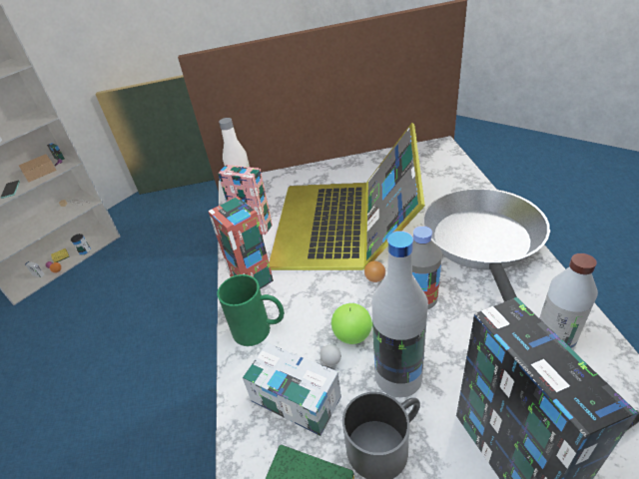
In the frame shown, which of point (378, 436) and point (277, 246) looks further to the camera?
point (277, 246)

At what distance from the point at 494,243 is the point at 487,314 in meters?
0.46

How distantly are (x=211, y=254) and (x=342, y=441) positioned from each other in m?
1.88

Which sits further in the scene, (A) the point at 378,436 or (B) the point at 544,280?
(B) the point at 544,280

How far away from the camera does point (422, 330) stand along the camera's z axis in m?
0.64

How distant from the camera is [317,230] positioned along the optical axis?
3.433 feet

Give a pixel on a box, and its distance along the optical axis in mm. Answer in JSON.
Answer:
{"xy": [294, 387], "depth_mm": 676}

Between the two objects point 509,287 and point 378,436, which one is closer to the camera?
point 378,436

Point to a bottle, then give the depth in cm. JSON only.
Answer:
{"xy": [399, 322], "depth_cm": 60.7}

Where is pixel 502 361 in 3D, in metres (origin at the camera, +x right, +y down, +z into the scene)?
(0.203, 0.136, 0.519)

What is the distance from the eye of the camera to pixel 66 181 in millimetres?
2534

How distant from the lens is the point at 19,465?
162.9 cm

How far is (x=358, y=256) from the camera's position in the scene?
0.96 meters

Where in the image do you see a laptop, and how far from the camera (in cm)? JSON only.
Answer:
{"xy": [349, 215], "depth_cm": 107.7}

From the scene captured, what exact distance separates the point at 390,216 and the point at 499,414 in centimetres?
45.2

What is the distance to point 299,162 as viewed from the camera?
129.1 cm

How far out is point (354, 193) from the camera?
1143 mm

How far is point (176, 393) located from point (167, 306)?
0.51m

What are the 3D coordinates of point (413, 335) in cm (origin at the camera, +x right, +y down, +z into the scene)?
(12.8, 13.2, 62.9)

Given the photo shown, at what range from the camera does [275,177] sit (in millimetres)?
1264
